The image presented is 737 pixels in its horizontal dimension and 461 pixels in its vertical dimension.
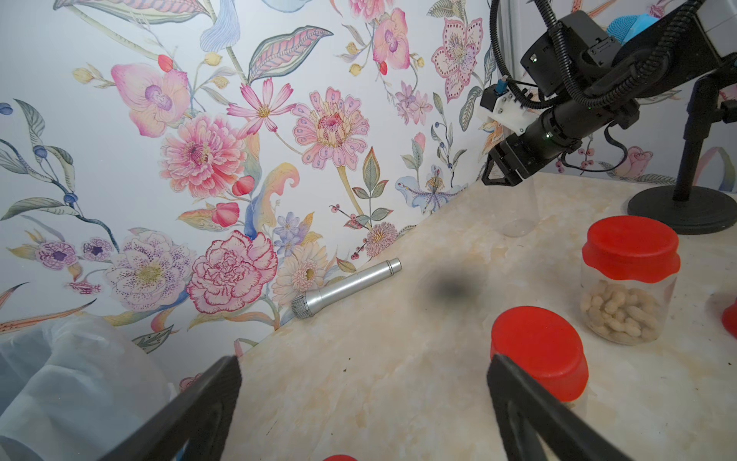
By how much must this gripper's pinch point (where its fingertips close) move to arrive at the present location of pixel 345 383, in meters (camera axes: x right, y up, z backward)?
(-0.029, -0.172, -0.289)

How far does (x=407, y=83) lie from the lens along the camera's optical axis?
54.4 centimetres

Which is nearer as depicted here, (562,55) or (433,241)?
(562,55)

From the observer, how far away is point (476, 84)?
634mm

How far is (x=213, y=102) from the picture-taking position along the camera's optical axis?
1.288 ft

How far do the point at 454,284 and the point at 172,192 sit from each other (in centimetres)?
48.0

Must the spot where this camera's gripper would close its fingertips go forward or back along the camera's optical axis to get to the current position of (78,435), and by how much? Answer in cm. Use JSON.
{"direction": "forward", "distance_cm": 7.4}

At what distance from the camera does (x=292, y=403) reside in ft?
1.278

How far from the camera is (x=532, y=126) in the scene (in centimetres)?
35.7

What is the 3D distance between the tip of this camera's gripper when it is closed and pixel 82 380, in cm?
22.0

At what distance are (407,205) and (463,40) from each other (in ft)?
1.217

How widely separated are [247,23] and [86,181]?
12.04 inches

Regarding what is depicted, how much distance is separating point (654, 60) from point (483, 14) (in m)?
0.505

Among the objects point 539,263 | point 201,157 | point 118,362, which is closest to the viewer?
point 118,362

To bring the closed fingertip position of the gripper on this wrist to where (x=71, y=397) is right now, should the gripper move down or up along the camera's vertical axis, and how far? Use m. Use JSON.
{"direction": "down", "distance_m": 0.059}

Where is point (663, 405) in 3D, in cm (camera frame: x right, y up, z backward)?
(29.1, -16.6, -25.1)

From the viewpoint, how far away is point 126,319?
1.329 ft

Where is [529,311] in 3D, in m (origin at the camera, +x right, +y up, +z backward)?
(0.148, -0.073, -0.232)

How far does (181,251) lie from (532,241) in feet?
1.991

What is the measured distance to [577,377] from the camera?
0.640ft

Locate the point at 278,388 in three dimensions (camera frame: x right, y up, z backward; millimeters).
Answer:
(-141, -249, -418)

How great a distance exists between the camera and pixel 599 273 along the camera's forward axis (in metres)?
0.270

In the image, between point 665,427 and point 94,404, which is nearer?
point 94,404

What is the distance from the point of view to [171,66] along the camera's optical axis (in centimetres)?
35.9

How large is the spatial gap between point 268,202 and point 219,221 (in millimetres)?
84

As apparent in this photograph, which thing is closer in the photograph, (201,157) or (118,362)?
(118,362)

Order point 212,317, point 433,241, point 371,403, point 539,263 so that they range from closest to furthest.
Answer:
point 371,403 → point 539,263 → point 212,317 → point 433,241
